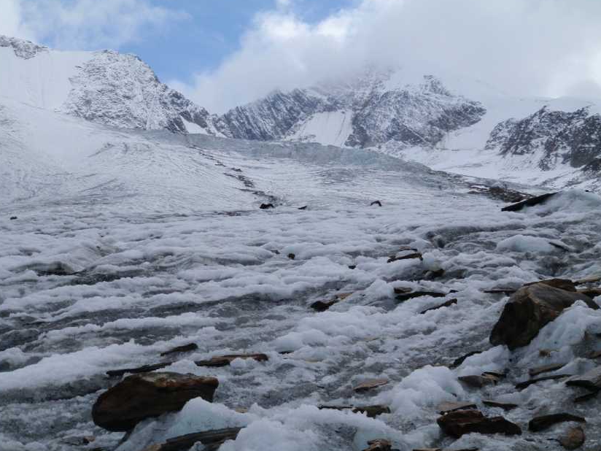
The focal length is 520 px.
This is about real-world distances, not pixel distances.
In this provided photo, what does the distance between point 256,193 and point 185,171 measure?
18.8 feet

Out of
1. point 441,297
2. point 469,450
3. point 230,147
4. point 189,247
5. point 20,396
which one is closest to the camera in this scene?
point 469,450

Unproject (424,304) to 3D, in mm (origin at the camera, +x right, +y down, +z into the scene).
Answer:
(1325, 848, 5599)

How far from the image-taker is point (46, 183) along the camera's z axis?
22.5m

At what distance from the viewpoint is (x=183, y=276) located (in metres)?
7.48

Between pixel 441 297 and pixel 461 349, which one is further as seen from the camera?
pixel 441 297

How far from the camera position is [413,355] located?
14.5ft

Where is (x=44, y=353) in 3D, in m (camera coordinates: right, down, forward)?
(-2.30, 1.15, 4.71)

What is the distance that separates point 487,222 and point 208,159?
23227mm

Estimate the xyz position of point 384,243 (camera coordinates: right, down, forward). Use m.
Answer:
(1.50, 0.32, 9.38)

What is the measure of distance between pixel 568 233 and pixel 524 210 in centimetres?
326

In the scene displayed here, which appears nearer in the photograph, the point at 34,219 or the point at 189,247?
the point at 189,247

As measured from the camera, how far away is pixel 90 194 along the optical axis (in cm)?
1953

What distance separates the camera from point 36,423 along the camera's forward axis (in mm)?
3443

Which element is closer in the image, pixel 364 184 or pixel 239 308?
pixel 239 308

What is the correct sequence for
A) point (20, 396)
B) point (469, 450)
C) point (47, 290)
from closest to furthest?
point (469, 450) < point (20, 396) < point (47, 290)

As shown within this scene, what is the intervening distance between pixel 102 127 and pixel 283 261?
35.3 metres

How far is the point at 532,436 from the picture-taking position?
9.59 ft

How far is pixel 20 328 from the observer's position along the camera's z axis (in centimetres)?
534

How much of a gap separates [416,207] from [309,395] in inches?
491

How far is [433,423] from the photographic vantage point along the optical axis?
10.4ft

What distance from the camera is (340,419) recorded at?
311 centimetres

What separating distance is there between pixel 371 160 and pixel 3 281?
26.1m
